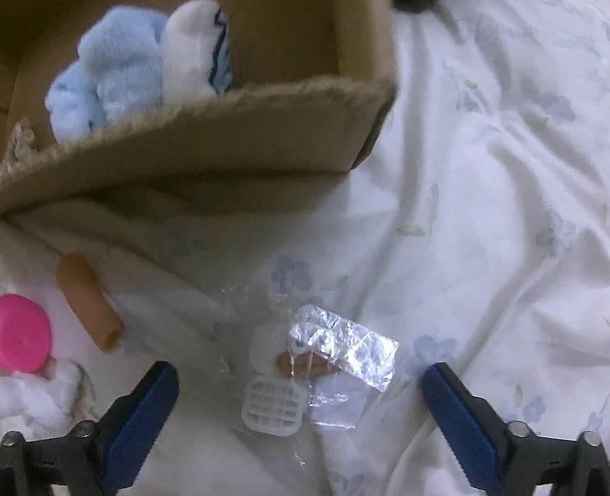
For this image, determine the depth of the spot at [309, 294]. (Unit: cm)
11.7 centimetres, roughly.
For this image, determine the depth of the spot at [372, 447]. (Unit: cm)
10.0 centimetres, roughly.
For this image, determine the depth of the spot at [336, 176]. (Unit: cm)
12.3 centimetres, roughly.
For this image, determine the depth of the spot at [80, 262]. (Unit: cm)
12.4 centimetres, roughly.
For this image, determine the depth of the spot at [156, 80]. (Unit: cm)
8.6 centimetres, roughly.
